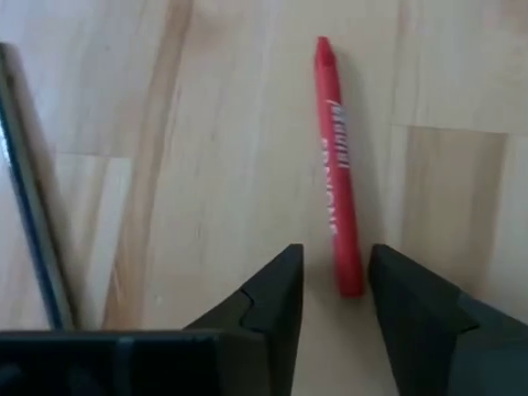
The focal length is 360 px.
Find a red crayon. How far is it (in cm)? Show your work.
Pixel: (334, 165)
Edges: (322, 36), (351, 297)
Span in the image = sqrt((351 - 322)**2 + (297 - 36)**2) = 263 px
True span ~ 8.6 cm
Depth = focal length * true span / span in the image = 360 * 8.6 / 263 = 11.8 cm
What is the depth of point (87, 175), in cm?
12.5
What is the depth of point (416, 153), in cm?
11.7
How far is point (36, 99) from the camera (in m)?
0.132
